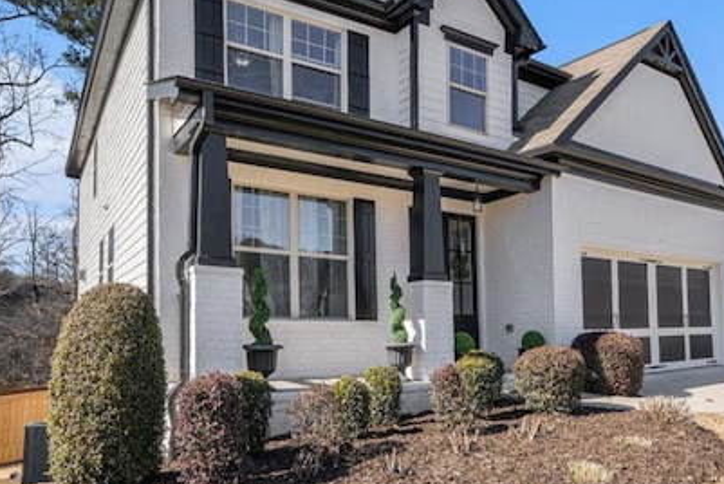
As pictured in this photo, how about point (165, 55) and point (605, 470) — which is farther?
point (165, 55)

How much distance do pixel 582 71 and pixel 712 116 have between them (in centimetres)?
342

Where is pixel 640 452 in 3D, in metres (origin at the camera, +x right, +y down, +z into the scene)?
(2.74, 2.07, 6.87)

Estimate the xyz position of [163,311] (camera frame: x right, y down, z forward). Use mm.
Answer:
(-2432, 839, 9064)

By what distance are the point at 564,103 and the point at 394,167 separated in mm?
4795

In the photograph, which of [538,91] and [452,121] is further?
[538,91]

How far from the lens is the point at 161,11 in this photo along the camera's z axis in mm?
9493

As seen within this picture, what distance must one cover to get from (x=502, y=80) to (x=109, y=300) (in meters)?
8.56

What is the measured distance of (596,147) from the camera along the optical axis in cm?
1269

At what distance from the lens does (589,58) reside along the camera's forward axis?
1523 centimetres

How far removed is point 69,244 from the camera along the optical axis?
2877cm

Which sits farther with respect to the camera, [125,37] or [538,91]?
[538,91]

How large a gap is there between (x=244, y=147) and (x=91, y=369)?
4007mm

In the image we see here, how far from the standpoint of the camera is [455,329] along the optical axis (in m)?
12.2

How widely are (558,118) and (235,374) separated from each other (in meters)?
7.92

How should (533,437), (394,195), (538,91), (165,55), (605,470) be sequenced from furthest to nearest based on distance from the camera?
(538,91), (394,195), (165,55), (533,437), (605,470)

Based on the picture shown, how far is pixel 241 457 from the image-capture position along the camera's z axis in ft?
20.2

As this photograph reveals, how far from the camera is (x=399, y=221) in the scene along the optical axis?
11.4 m

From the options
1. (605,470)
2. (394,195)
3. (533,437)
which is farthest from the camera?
(394,195)

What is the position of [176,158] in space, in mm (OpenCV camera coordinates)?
(-2412, -1114, 9408)

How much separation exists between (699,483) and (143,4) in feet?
29.9

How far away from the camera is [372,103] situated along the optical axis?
448 inches

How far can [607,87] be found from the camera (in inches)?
499
